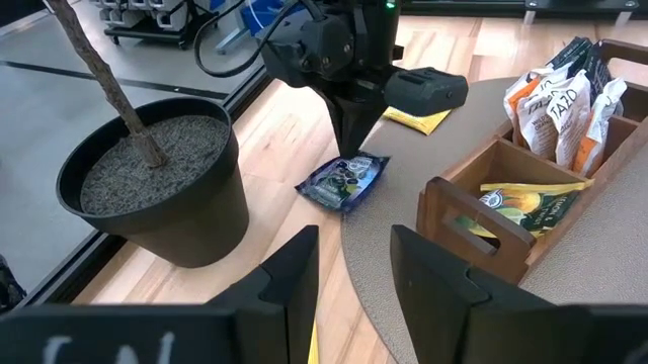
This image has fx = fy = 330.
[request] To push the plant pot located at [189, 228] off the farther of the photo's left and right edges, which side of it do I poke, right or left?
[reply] left
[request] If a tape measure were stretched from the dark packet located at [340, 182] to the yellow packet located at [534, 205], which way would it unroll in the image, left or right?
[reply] right
